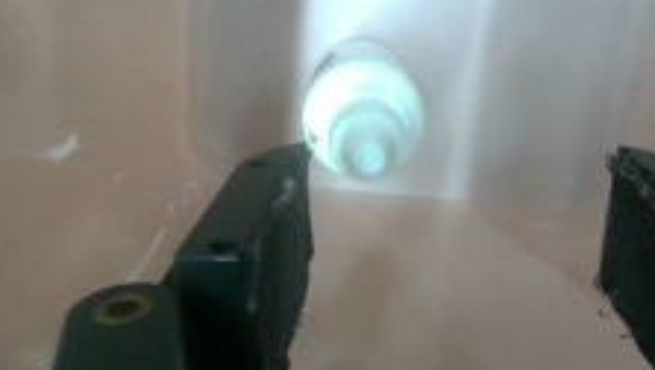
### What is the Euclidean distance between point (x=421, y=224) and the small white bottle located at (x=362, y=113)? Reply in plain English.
From point (x=421, y=224) to the small white bottle located at (x=362, y=113) it is 7 centimeters.

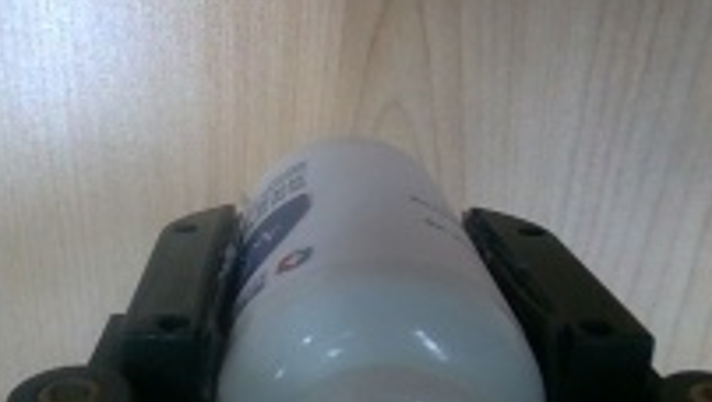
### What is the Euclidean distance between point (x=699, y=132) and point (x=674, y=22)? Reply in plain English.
From point (x=699, y=132) to point (x=674, y=22) it is 3 centimeters.

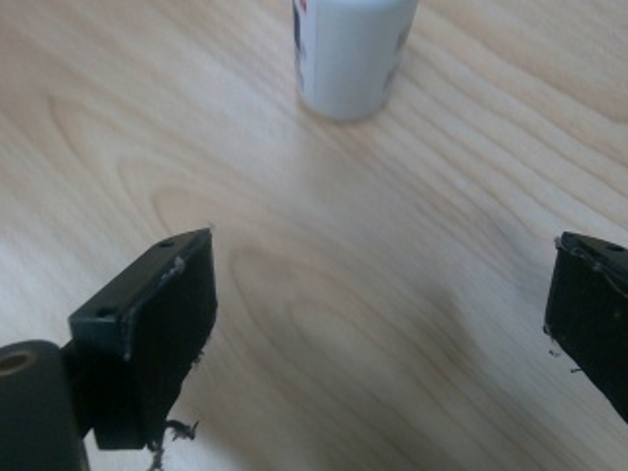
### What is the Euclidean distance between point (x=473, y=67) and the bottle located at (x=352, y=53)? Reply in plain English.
From point (x=473, y=67) to the bottle located at (x=352, y=53) it is 6 centimeters.

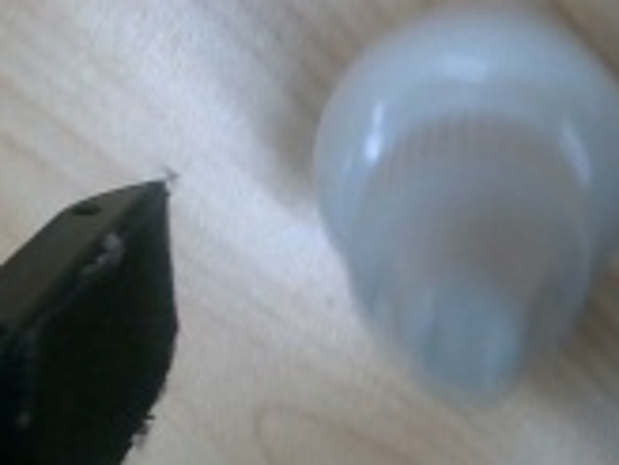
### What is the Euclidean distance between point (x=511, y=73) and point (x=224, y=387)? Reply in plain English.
From point (x=511, y=73) to point (x=224, y=387) it is 8 centimeters.

